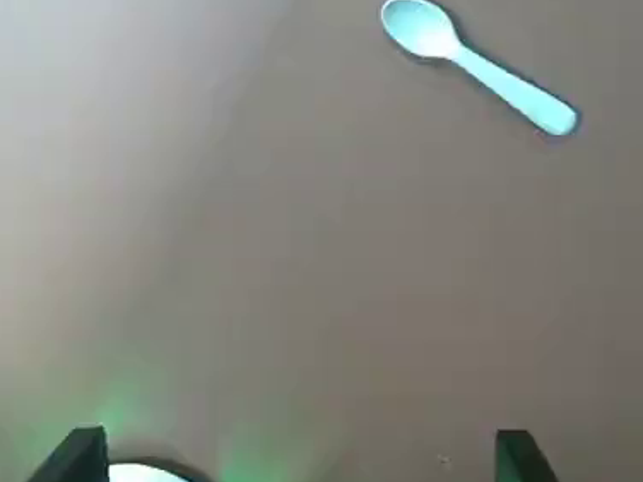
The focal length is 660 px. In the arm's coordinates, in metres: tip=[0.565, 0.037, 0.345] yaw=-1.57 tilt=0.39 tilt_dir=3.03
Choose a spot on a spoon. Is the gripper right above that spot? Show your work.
Spoon: at (477, 69)
Going straight down, the gripper lands at: (353, 44)
Offset right in the picture ≈ 0.085 m
Offset up in the picture ≈ -0.016 m
Picture right, in the arm's axes = (cos(yaw), sin(yaw)) = (cos(-1.57), sin(-1.57)) = (0.001, -1.000)
Picture up, in the arm's axes = (-sin(yaw), cos(yaw)) = (1.000, 0.001)
Move = offset right * picture right + offset up * picture up = 0.085 * (0.001, -1.000) + (-0.016) * (1.000, 0.001) = (-0.016, -0.085) m
Goal = tip + move = (0.565, 0.037) + (-0.016, -0.085) = (0.549, -0.048) m
Length of the move = sqrt((-0.016)^2 + (-0.085)^2) = 0.086 m
Lined up (within 0.02 m)? 0.086 >= 0.02, so no
